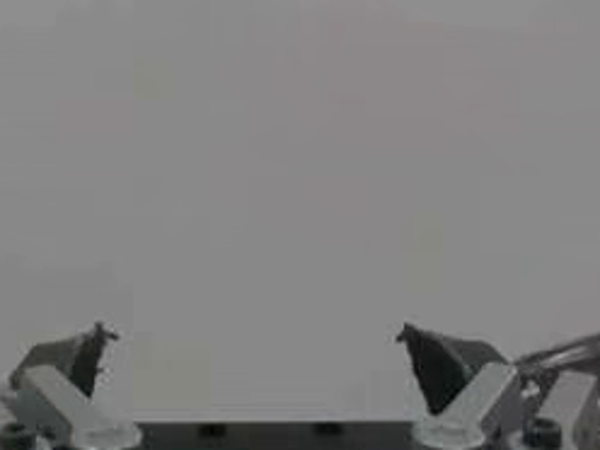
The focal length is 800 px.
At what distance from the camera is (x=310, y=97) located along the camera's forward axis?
683 millimetres

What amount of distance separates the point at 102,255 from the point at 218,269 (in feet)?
0.323

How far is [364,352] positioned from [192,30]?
0.309 metres

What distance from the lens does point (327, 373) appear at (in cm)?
68.5

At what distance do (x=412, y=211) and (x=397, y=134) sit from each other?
0.220 ft

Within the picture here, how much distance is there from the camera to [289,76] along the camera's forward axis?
2.234 feet

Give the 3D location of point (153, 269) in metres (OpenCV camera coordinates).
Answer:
(-0.125, 0.037, 0.666)

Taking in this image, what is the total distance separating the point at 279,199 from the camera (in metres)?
0.680

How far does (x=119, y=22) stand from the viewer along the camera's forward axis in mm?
661

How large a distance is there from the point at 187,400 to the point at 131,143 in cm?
21.9

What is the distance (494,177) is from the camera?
703 millimetres

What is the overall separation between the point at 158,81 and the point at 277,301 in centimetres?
21.2

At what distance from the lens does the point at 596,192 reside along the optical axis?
2.343ft

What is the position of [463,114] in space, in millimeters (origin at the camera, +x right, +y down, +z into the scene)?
(138, -96, 700)

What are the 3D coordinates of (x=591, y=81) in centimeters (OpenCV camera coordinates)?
(25.1, -12.7, 71.4)

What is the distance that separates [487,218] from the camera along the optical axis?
27.66 inches

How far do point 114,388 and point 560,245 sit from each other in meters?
0.396

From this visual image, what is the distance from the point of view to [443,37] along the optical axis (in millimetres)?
698
